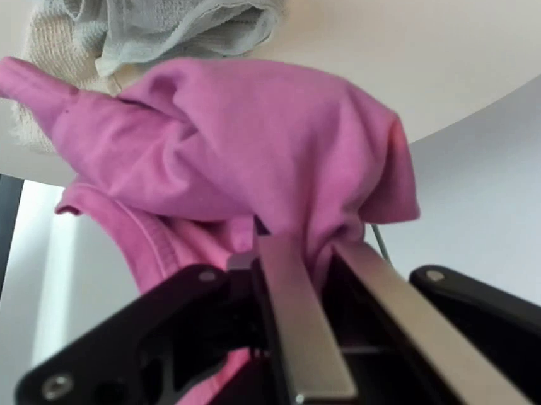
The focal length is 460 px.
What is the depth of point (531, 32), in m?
0.48
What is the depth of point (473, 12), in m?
0.46
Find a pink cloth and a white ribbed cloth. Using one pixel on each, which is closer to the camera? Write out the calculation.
Pink cloth: pixel (232, 141), depth: about 13.6 cm
White ribbed cloth: pixel (137, 7), depth: about 36.1 cm
Comparison: 13.6 < 36.1
Closer: pink cloth
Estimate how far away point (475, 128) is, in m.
0.90
